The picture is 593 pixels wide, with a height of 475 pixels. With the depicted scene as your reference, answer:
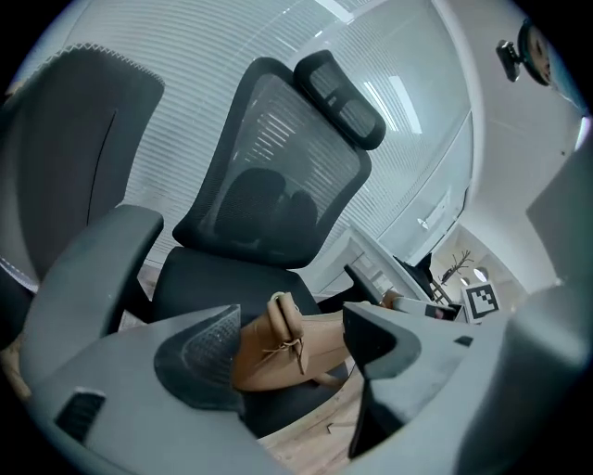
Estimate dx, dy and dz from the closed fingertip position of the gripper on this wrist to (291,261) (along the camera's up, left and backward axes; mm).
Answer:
(-41, 25, -437)

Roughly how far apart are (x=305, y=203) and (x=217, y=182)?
262 millimetres

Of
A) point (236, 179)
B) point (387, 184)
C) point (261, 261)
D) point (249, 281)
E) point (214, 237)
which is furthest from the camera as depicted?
point (387, 184)

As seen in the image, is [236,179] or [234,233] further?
[234,233]

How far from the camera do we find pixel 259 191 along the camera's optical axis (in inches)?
14.12

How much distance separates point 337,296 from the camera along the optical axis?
0.476m

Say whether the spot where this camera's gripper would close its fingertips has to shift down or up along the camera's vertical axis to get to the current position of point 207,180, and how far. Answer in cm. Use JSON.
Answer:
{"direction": "up", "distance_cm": 18.0}

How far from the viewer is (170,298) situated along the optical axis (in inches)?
9.64

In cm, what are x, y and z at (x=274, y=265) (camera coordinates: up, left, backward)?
(-11.2, 8.3, -54.3)

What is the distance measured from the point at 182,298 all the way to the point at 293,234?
367 millimetres

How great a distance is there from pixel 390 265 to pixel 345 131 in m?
0.554

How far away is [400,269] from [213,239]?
2.265 feet

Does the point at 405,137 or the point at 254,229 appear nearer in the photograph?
the point at 254,229

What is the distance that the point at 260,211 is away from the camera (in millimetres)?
386

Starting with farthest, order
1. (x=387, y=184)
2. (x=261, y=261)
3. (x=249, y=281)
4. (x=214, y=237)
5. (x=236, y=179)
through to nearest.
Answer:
(x=387, y=184), (x=261, y=261), (x=249, y=281), (x=214, y=237), (x=236, y=179)

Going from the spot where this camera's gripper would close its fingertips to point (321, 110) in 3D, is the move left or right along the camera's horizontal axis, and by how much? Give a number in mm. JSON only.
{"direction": "right", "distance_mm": 68}

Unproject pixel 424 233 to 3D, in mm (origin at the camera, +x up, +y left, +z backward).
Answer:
(49, -1551, -1335)

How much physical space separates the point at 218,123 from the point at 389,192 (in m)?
0.925

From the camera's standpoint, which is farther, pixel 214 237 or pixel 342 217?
pixel 342 217

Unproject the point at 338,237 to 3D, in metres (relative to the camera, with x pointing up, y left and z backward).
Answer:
(0.002, -0.260, -0.829)

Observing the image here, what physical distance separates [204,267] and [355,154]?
63.0 cm

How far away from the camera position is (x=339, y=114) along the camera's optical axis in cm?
34.6

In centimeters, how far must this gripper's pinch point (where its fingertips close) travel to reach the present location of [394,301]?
20.5

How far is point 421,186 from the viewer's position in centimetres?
82.0

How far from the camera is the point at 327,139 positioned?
15.26 inches

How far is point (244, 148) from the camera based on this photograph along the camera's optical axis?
0.965ft

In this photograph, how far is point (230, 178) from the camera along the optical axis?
0.994 feet
